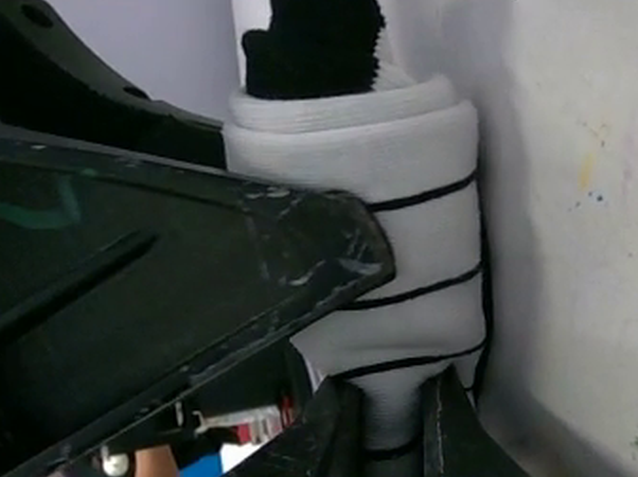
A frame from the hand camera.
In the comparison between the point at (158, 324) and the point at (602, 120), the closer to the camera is the point at (602, 120).
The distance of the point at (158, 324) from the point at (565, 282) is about 6.4cm.
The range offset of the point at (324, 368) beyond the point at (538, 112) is 2.9cm.
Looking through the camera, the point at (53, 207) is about 12.4cm away.
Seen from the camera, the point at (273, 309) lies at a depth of 11.7cm.
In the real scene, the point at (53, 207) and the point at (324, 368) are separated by 5.1cm, point to point.
